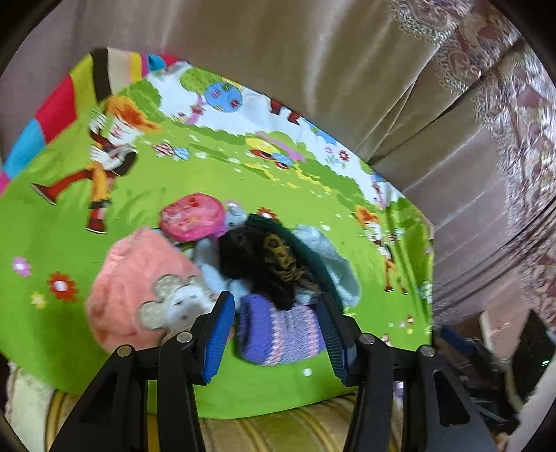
distance between the green cartoon mat near (146, 195) and pixel (439, 305): 2.048 m
sensor-to-pixel (439, 305) distance: 1.375 m
pixel (129, 132) range from camera: 0.260 m
pixel (297, 146) / pixel (129, 132) distance: 0.417 m
greater camera distance (the green cartoon mat near (146, 195), pixel (444, 198)): pixel (444, 198)
pixel (295, 253) camera depth: 0.204 m
camera-to-pixel (351, 117) distance: 0.504 m
camera range to pixel (259, 145): 0.447 m
